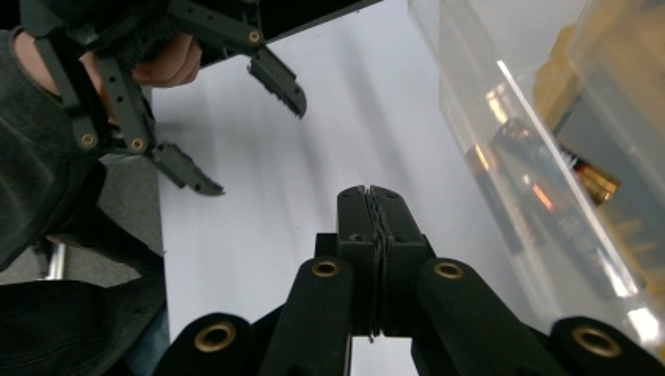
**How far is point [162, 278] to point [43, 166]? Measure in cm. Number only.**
21.7

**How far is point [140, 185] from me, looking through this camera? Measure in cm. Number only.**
109.2

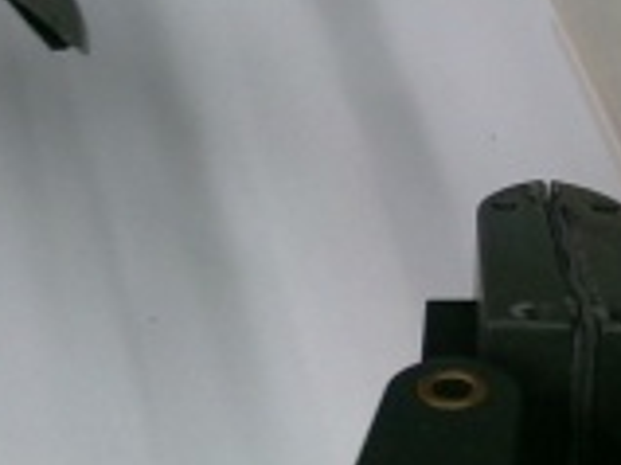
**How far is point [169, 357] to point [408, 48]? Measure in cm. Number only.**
13.0

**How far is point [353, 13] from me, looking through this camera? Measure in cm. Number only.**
30.3

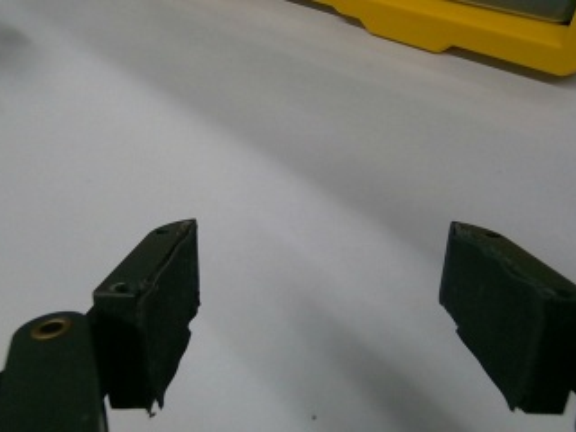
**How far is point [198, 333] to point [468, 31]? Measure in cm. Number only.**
20.7

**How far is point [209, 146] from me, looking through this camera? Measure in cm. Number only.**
23.0

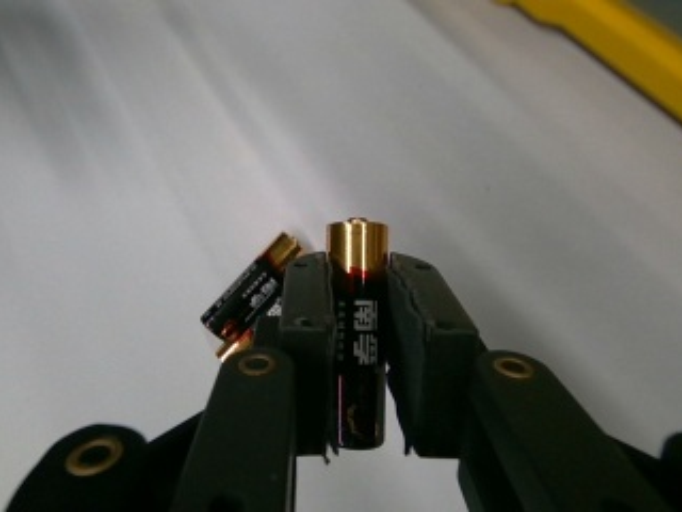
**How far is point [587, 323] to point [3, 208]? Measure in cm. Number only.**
27.8

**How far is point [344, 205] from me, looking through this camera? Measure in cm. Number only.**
20.1

